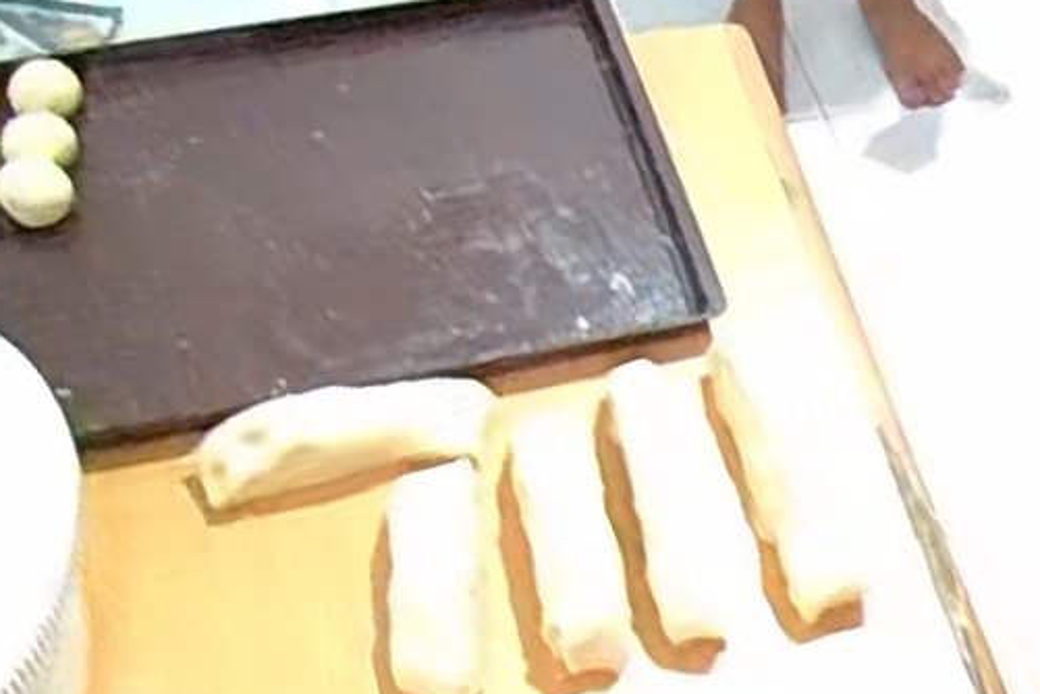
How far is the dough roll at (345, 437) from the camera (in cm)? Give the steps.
Opposite edges: (196, 469), (496, 398)
Actual size ≈ 13.0 cm
Size in the image = √((496 - 196)² + (469 - 398)²) = 308 px
Focal length ≈ 1390 px
Depth = focal length × actual size / size in the image = 1390 × 13.0 / 308 = 58.7 cm
